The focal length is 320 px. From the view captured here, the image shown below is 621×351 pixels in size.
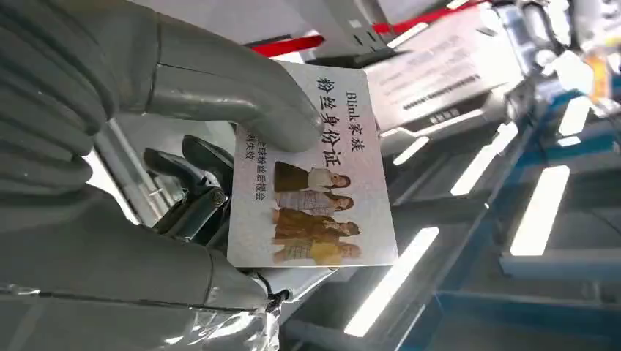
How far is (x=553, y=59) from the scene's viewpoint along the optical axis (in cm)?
149.0

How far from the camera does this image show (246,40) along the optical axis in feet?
10.68

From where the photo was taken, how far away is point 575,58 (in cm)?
141.5
